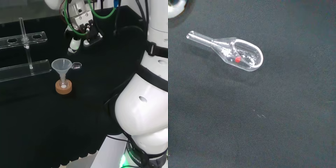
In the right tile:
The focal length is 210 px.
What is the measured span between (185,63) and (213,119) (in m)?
0.085

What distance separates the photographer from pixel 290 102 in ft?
0.960

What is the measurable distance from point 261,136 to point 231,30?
0.530 feet

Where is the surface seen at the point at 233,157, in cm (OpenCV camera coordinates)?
(-2.1, 8.5, 24.5)

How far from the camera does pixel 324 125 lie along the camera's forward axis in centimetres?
29.0

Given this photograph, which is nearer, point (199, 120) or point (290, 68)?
point (199, 120)

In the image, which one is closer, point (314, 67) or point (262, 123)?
point (262, 123)

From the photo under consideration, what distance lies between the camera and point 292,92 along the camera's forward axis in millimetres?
300

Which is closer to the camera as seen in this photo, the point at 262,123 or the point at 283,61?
the point at 262,123

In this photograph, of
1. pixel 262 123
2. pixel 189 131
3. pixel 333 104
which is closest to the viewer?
pixel 189 131

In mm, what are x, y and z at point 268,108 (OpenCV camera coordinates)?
(21, 32, 281)

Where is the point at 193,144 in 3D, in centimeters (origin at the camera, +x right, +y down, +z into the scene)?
(-6.6, 6.9, 24.1)

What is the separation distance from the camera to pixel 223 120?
260 mm

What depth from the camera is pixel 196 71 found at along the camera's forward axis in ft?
0.915

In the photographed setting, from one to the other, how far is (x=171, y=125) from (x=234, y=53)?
0.123 meters

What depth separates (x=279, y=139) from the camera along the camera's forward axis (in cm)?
26.7

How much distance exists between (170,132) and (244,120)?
0.087 meters

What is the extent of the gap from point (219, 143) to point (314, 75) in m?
0.169

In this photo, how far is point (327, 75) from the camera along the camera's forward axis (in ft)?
1.072

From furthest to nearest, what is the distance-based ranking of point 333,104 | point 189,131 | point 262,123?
1. point 333,104
2. point 262,123
3. point 189,131

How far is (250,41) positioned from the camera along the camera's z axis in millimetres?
320

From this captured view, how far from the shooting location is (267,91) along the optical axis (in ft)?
0.956

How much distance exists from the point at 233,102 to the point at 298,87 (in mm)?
97
